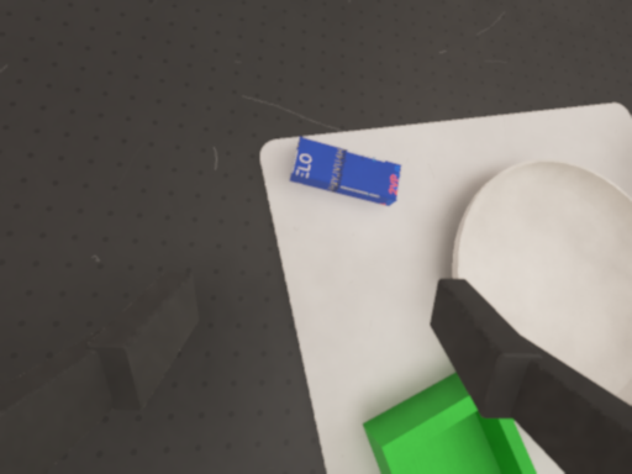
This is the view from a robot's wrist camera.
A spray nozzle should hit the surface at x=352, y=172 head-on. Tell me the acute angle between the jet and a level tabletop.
90°
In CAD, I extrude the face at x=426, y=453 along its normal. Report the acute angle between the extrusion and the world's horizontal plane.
90°
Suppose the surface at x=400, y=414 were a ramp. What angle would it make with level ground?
90°
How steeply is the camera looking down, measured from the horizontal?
73°
